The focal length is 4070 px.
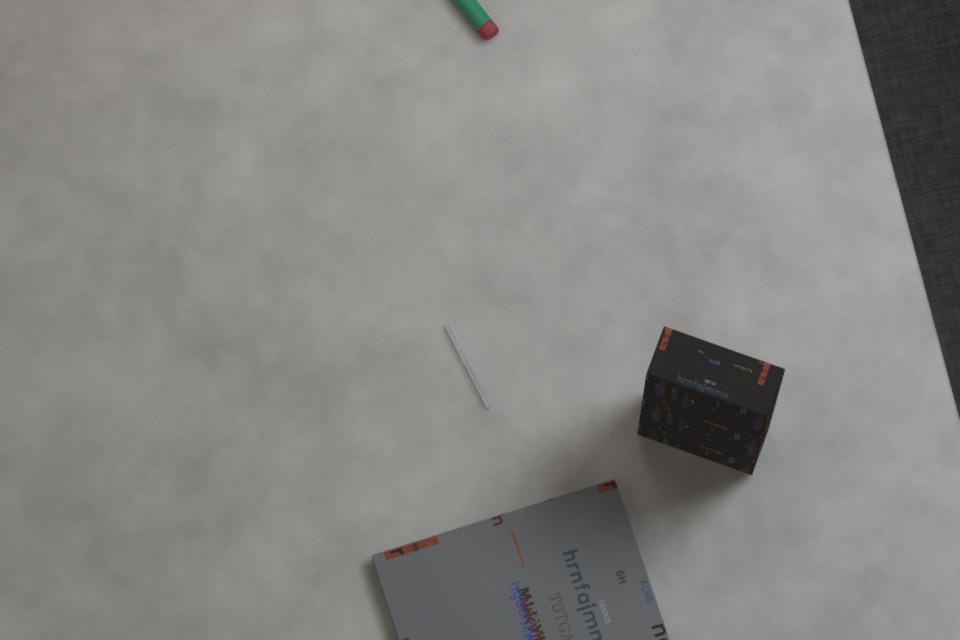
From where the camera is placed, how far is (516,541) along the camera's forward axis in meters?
3.153

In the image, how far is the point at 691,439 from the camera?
10.314ft

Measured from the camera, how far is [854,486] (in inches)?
125.14

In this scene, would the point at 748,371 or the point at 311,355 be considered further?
the point at 311,355

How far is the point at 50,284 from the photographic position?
126.92 inches

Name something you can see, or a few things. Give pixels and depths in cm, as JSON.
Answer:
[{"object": "box", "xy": [708, 400], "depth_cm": 301.9}]

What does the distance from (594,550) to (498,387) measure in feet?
0.505

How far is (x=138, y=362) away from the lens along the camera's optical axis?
3.206 m

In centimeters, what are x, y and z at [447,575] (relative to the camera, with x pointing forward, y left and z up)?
(314.6, 2.5, -19.8)

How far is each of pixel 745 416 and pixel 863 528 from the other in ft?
0.654

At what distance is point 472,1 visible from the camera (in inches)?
128.84

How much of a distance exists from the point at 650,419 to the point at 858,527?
0.188 metres

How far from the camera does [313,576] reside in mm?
3159

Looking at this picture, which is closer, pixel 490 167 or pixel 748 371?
pixel 748 371

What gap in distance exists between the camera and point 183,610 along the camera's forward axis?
3152 mm

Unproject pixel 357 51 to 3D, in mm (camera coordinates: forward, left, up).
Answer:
(3276, 99, 216)

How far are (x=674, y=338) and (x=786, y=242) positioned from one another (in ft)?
0.811
